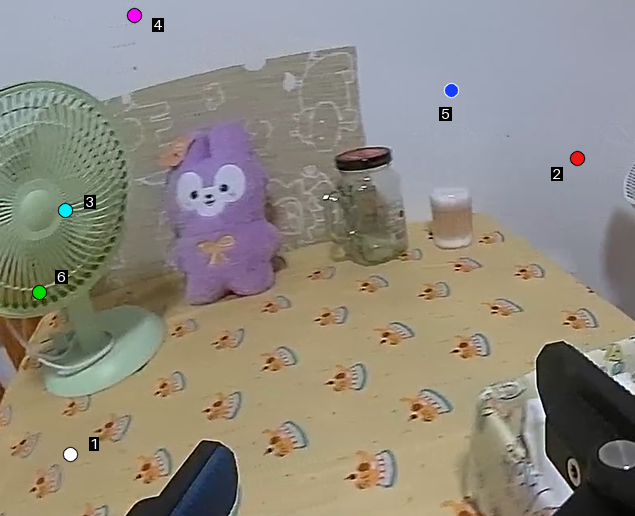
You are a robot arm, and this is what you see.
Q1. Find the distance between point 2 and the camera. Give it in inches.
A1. approximately 29.5 inches

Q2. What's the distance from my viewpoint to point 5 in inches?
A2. approximately 27.0 inches

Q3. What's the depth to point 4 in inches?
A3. approximately 23.0 inches

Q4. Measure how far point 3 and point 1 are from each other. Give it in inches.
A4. approximately 8.7 inches

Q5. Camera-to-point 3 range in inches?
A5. approximately 16.1 inches

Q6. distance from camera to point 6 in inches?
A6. approximately 16.6 inches

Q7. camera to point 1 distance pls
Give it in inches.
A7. approximately 16.0 inches

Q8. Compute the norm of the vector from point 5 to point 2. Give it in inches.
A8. approximately 10.3 inches

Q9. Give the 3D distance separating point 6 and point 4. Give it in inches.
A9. approximately 15.2 inches

